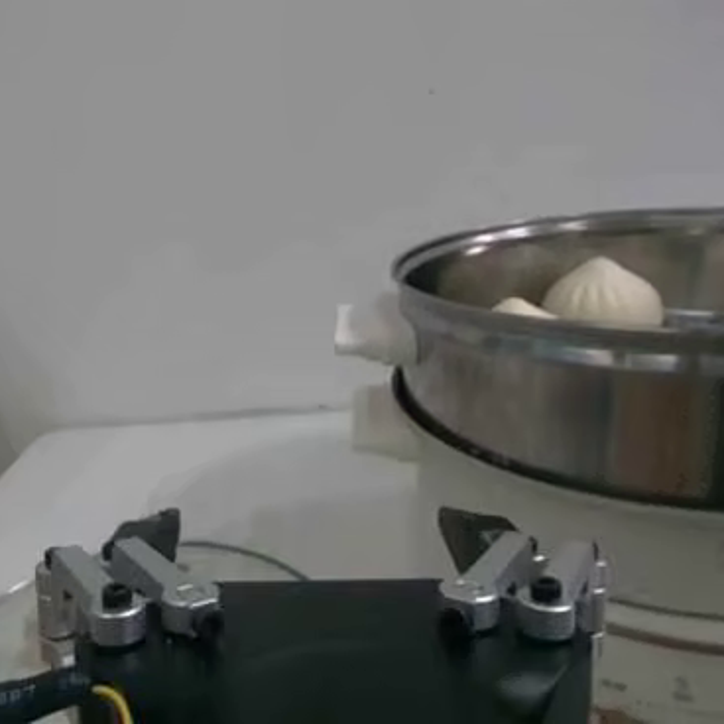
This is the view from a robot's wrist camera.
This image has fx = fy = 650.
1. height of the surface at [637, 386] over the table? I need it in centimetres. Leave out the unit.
19.9
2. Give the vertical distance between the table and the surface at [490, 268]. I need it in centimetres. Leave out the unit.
19.6
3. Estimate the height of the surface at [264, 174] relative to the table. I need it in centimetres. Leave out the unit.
26.1
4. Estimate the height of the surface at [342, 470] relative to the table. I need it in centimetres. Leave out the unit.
0.0
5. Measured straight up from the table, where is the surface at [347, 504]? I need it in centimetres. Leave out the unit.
0.0
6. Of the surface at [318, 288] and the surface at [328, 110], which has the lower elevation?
surface at [318, 288]
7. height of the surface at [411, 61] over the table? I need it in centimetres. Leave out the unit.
35.0
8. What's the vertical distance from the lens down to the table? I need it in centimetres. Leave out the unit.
30.3
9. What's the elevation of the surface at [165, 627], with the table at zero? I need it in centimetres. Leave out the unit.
20.7
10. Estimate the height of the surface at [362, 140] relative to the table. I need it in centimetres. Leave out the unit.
28.4
